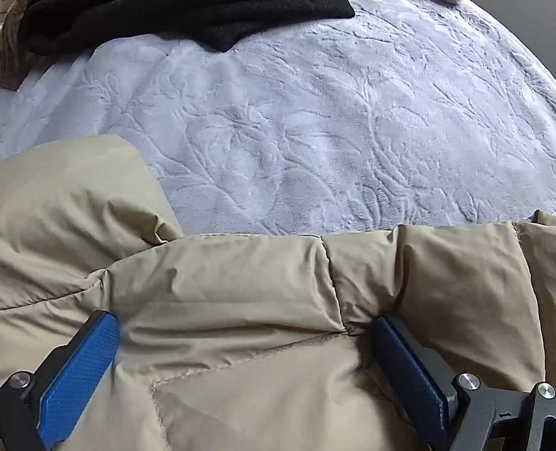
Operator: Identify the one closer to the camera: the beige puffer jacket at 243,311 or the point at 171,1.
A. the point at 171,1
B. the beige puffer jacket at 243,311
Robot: B
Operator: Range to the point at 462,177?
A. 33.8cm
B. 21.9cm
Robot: B
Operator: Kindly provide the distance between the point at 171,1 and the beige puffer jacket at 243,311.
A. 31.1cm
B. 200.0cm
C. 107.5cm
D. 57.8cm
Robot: A
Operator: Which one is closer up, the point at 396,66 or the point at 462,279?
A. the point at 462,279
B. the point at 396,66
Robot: A
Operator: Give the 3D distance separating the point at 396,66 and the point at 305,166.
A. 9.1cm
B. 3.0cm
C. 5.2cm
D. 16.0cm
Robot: D
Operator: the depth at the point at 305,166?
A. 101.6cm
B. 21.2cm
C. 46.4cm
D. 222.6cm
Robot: B
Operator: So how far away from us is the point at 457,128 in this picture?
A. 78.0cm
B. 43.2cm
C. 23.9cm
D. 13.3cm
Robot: C
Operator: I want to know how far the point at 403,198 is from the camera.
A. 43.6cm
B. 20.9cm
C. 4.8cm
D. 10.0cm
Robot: B
